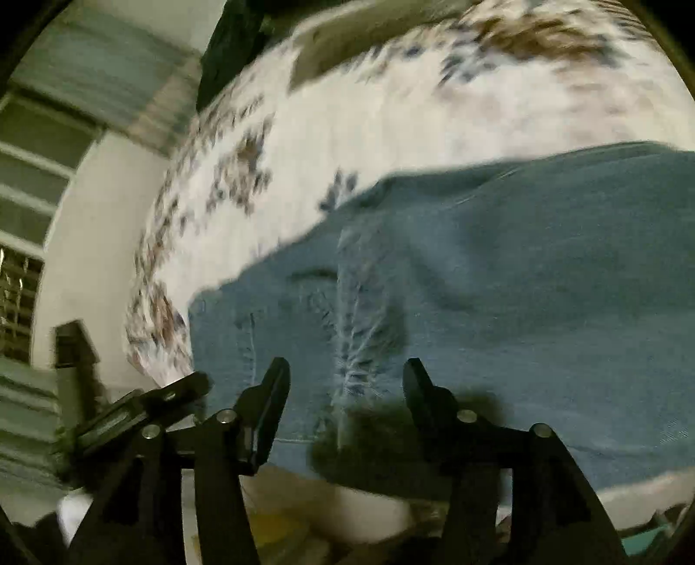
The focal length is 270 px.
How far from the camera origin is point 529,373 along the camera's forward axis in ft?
0.36

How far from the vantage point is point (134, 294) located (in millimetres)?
638

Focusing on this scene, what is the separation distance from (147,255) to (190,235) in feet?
1.21

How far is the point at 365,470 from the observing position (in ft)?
0.48

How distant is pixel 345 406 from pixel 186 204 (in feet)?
1.68

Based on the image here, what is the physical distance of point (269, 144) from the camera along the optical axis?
301 millimetres

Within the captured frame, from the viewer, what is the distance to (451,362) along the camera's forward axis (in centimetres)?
13.4

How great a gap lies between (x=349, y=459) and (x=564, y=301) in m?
0.16

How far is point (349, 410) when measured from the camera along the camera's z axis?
160 millimetres

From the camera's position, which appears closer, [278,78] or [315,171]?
[315,171]

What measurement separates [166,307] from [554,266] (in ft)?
1.74

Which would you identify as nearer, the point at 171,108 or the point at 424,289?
the point at 424,289

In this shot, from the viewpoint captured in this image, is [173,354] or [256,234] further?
[173,354]

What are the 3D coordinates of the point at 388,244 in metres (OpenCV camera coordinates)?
(0.028, -0.031, 0.165)

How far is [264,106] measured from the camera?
367 millimetres

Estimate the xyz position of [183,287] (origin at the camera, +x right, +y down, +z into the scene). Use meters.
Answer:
(-0.252, -0.010, 0.365)

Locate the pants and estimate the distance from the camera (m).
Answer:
(499,278), 0.125 m

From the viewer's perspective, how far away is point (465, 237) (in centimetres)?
13.7
